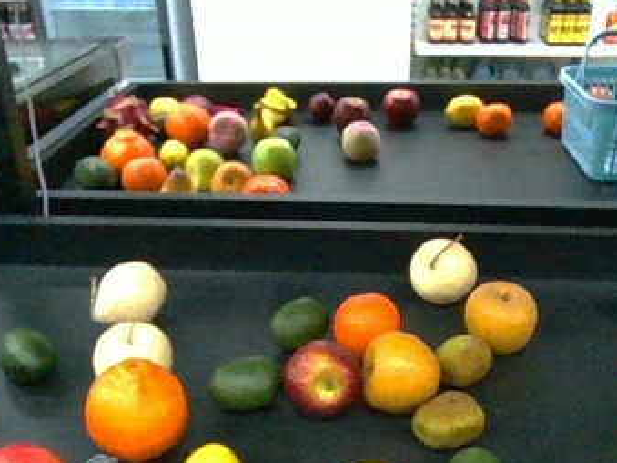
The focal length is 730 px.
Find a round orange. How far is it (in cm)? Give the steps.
Position in the image: (401, 369)
Edge pixels: (401, 332), (401, 412)
Size in pixels = 412 - 332 = 80 px
True size ≈ 8.4 cm
Distance = focal length × true size / size in pixels = 730 × 8.4 / 80 = 76.7 cm
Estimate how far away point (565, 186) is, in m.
1.29
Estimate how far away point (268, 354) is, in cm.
86.0
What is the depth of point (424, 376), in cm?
74.2
